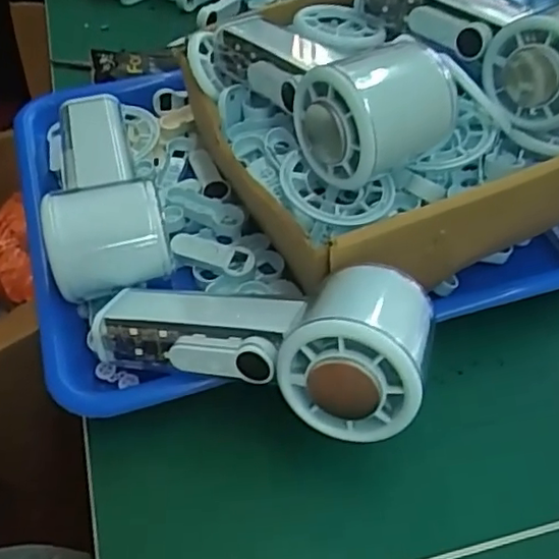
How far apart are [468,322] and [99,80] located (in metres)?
0.30

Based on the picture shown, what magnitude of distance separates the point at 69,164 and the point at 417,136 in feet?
0.69

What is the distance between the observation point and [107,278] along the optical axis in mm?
323

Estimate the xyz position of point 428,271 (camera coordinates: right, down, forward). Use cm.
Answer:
(7.5, -0.4, 32.4)

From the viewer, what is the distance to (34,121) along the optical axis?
16.51 inches

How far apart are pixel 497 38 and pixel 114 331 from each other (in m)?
0.24

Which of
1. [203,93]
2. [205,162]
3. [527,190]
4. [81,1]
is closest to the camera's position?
[527,190]

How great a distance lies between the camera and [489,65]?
338 mm

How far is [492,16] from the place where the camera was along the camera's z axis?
33.1cm

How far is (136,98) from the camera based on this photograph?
1.426 ft

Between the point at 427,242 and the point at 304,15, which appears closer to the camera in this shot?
the point at 427,242

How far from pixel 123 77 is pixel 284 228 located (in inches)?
7.99

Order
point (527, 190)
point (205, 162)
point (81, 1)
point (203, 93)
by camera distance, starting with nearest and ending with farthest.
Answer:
point (527, 190)
point (203, 93)
point (205, 162)
point (81, 1)

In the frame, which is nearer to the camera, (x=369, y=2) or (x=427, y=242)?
(x=427, y=242)

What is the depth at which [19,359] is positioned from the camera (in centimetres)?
54.1

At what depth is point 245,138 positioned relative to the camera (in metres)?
0.35

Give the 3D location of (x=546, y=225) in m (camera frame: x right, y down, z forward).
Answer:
(0.144, -0.029, 0.347)

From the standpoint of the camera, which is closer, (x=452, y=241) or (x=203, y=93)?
(x=452, y=241)

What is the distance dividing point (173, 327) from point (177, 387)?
0.03 meters

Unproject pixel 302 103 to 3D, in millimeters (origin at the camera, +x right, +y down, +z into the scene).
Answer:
(11, -84, 302)

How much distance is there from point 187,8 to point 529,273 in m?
0.38

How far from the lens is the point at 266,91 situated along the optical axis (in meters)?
0.34

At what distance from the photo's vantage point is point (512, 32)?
0.32m
